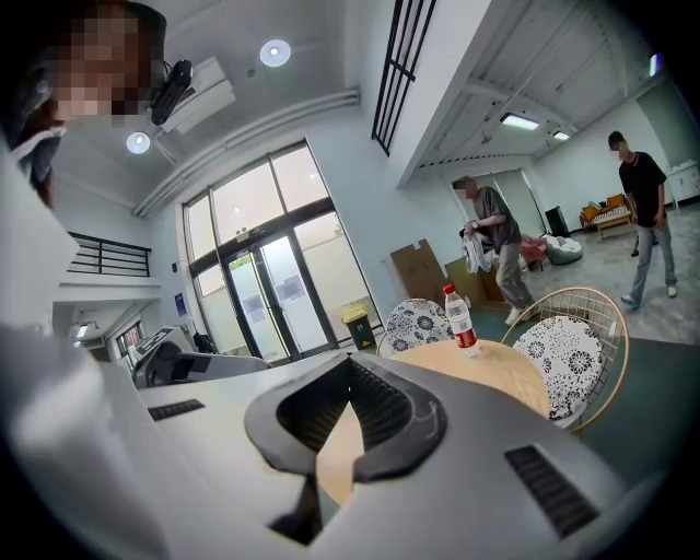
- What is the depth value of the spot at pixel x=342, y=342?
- 2.80 m
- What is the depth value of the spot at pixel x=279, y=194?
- 2.91 m
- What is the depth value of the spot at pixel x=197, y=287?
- 2.84 m
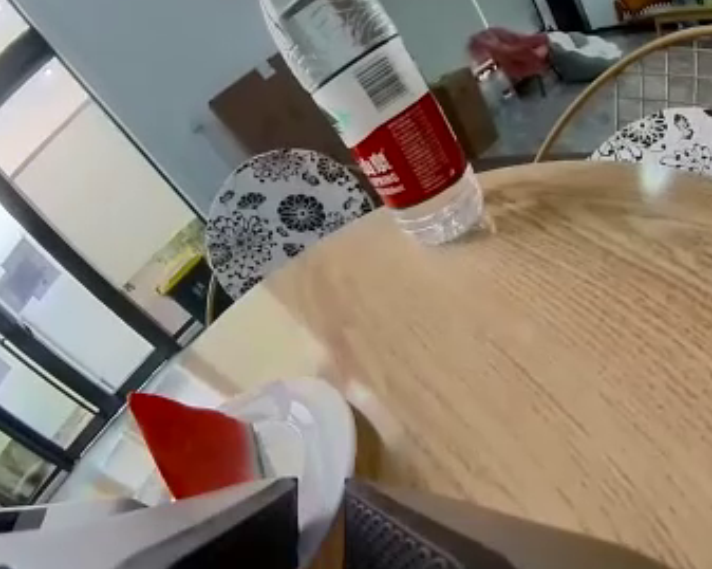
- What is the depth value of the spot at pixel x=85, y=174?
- 1.79 m
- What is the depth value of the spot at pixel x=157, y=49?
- 1.64 m
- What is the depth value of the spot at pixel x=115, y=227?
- 1.97 m
